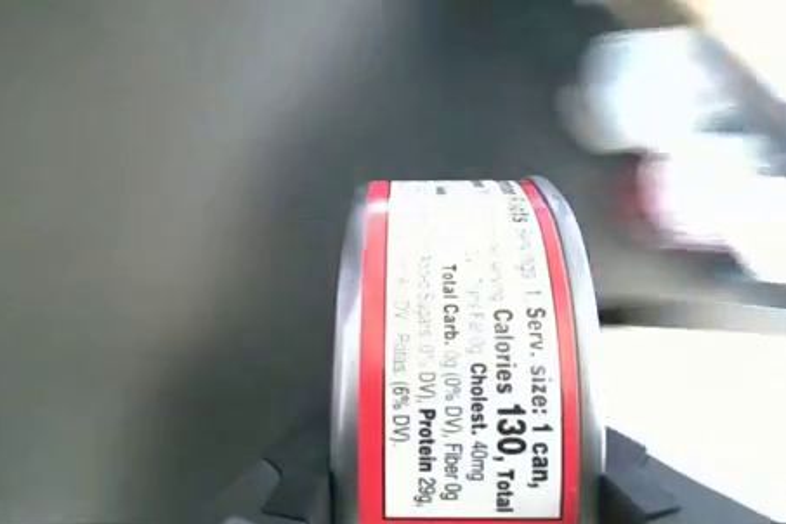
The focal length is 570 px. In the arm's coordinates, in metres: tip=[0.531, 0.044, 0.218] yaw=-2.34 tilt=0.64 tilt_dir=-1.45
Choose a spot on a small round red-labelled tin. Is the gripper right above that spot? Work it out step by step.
Small round red-labelled tin: pixel (460, 375)
Spot straight below the gripper: (244, 392)
Error right in the picture ≈ -0.020 m (as if seen from straight overhead; perspective puts the point's pixel right of the landing spot)
Error up in the picture ≈ 0.005 m
Picture right, in the arm's axes = (cos(yaw), sin(yaw)) = (cos(-2.34), sin(-2.34)) = (-0.696, -0.718)
Picture up, in the arm's axes = (-sin(yaw), cos(yaw)) = (0.718, -0.696)
Move = error right * picture right + error up * picture up = -0.020 * (-0.696, -0.718) + 0.005 * (0.718, -0.696) = (0.018, 0.011) m
New position = tip + move = (0.531, 0.044) + (0.018, 0.011) = (0.549, 0.055) m
Distance to move = sqrt(0.018^2 + 0.011^2) = 0.021 m
Lined up (within 0.02 m)? 0.021 >= 0.02, so no
